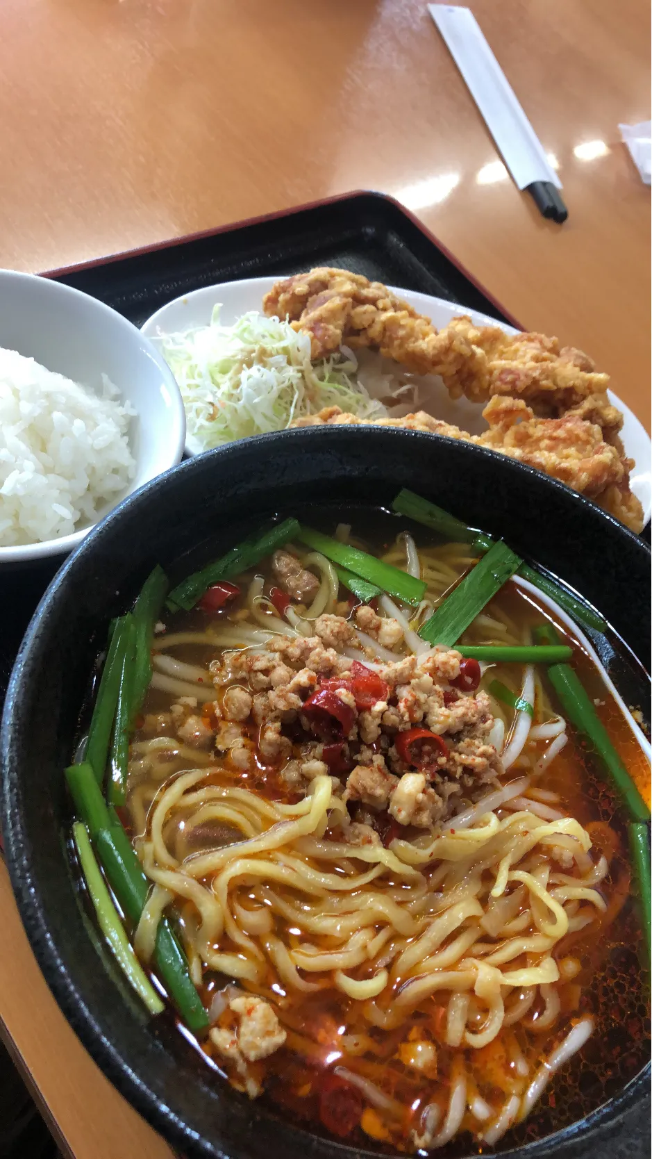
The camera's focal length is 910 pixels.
Figure out the depth difference between the shredded cabbage at (256, 380) and the closer bean sprout at (520, 721)
=> 6 centimeters farther.
How much more distant from the viewpoint is point (557, 238) than the green chive piece at (133, 889)?
=> About 26 centimeters.
how far past point (479, 521) is point (125, 175), depth-wise
=> About 13 centimeters further away.
What's the distance from my viewpoint to point (312, 709)?
=> Looks like 25 centimeters.
Estimate the distance that separates the bean sprout at (520, 721) and the green chive piece at (133, 889).
=> Just about 12 centimeters.
How long would a straight line from the shredded cabbage at (256, 380) to point (557, 238) be?
=> It comes to 23 centimeters.
